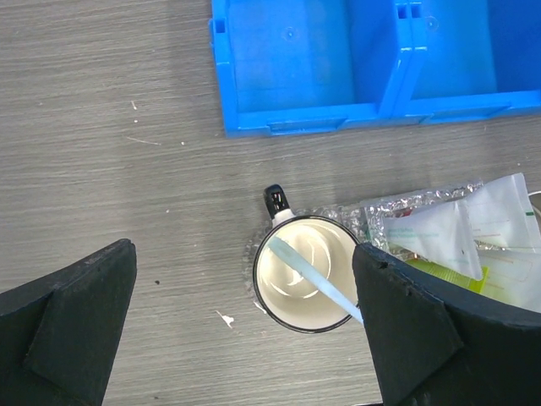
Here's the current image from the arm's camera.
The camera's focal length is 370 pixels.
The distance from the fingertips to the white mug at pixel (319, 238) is 15 cm.
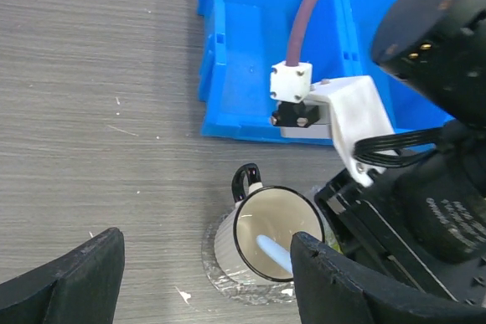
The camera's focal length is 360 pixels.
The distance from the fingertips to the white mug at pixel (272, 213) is 20 cm.
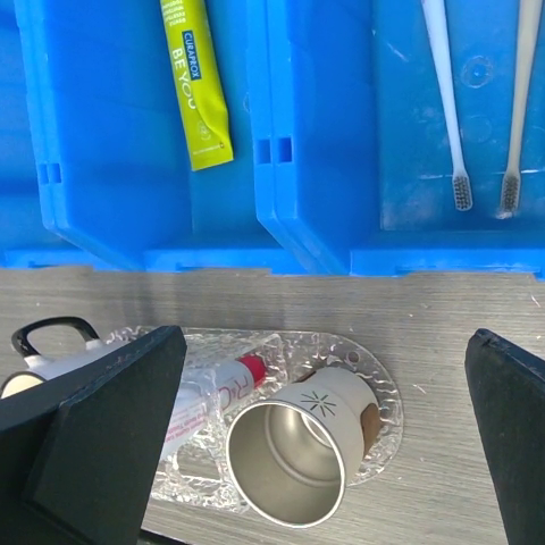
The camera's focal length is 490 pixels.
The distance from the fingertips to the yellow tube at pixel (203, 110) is 25 cm.
